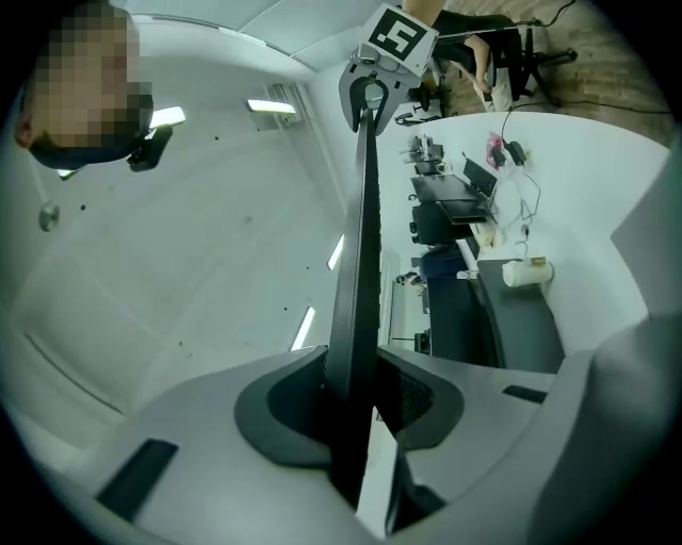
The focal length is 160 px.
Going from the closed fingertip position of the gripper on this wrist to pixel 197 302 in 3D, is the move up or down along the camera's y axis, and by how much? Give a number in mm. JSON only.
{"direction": "down", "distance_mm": 386}

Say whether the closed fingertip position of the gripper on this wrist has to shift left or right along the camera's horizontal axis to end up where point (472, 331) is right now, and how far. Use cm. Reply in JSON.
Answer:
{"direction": "right", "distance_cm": 51.1}

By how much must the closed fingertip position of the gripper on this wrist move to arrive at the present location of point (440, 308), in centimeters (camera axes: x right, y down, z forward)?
(42.3, 12.4, 53.8)

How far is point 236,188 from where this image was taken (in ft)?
7.318

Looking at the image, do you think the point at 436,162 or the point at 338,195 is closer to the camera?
the point at 436,162

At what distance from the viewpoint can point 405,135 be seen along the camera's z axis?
108.68 inches

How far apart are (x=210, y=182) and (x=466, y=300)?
3191 mm

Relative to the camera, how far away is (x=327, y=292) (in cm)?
411.1

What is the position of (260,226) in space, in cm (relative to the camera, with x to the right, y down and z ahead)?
(-149.1, -75.9, 265.8)

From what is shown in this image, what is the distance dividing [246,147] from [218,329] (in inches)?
124.01

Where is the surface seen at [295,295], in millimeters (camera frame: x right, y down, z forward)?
(-994, 558, 3232)

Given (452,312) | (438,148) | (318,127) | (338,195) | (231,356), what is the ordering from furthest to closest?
(338,195)
(318,127)
(231,356)
(438,148)
(452,312)

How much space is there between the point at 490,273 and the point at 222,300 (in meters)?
2.733

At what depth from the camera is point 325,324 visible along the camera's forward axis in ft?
12.521

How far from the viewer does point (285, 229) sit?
3161 mm

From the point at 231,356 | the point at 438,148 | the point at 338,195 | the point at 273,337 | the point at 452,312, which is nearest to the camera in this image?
the point at 452,312

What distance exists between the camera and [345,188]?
404.6cm

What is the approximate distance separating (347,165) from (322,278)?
9.529 ft

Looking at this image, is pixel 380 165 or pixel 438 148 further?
pixel 380 165

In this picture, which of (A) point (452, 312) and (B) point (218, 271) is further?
(B) point (218, 271)

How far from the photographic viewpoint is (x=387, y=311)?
396.0 centimetres

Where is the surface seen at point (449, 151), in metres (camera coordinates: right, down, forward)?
(1.044, -1.163, 1.226)

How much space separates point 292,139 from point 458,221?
4.253 meters

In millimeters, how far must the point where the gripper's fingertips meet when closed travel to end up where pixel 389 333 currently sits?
4180

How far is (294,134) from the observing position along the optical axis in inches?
126.86

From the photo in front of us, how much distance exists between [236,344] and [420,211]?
285.1 centimetres

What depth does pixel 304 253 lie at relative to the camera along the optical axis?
3.596m
